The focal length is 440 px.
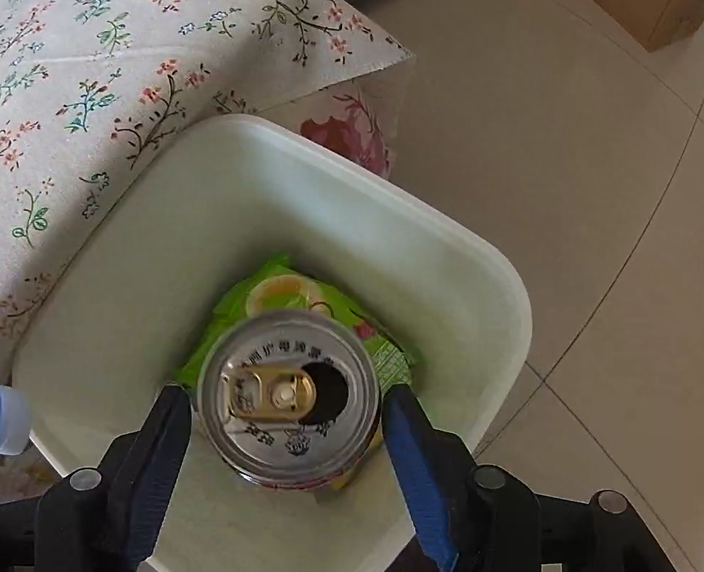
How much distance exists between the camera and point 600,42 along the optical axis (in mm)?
605

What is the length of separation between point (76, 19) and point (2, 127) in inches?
3.78

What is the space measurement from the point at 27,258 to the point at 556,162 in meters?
0.58

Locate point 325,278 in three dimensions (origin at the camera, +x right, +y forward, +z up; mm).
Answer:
(-23, 377, 6)

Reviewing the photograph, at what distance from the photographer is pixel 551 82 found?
570mm

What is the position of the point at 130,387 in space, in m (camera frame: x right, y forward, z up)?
(-0.168, 0.299, -0.080)

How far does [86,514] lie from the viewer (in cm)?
5.9

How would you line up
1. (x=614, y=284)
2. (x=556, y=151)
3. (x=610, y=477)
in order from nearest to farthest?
(x=610, y=477) → (x=614, y=284) → (x=556, y=151)

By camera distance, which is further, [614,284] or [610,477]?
[614,284]

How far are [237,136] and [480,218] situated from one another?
35.0 cm

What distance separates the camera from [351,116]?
0.30 metres

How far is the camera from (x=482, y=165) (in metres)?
0.53

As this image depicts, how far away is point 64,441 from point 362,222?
0.705 ft

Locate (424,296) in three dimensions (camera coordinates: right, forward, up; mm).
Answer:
(47, 279, -7)

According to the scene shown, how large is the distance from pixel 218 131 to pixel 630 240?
0.53 meters

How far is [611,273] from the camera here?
48.4cm

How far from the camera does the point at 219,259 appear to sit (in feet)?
1.08

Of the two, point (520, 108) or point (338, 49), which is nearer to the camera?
point (338, 49)

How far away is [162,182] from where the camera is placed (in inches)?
8.58

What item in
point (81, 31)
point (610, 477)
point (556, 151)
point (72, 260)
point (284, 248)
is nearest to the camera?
point (72, 260)

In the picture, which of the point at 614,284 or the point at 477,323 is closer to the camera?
the point at 477,323

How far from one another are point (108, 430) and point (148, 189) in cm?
16.5

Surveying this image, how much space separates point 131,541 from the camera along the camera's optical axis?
2.34 inches
